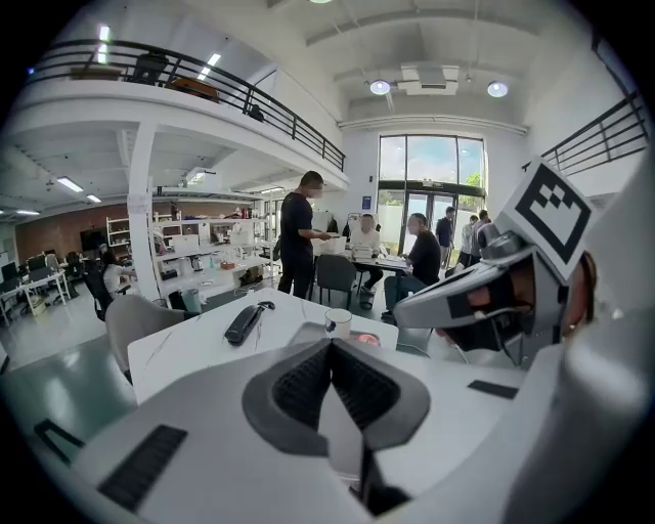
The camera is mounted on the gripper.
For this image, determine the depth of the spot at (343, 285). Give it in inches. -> The depth is 63.6 in.
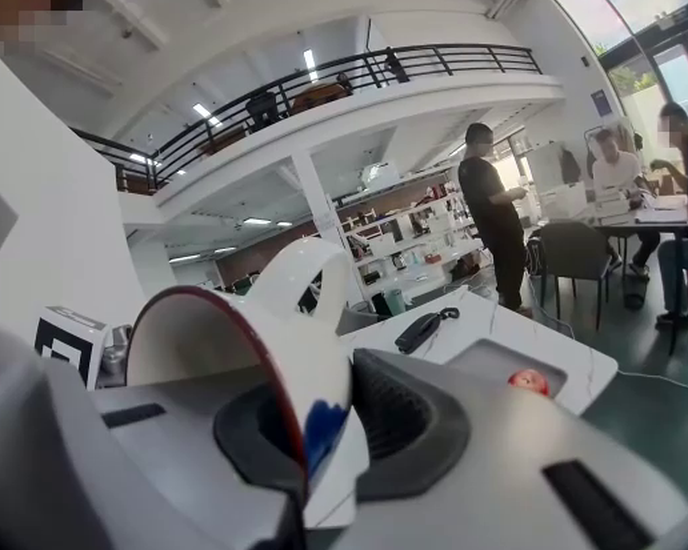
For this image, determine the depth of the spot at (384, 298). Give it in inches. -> The depth is 94.0 in.
